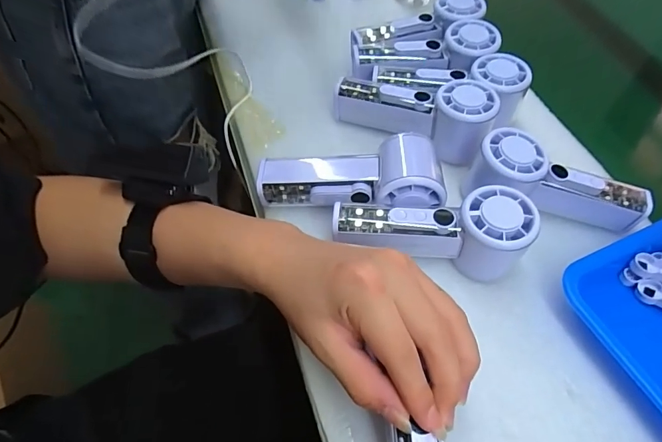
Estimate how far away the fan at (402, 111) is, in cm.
39.2
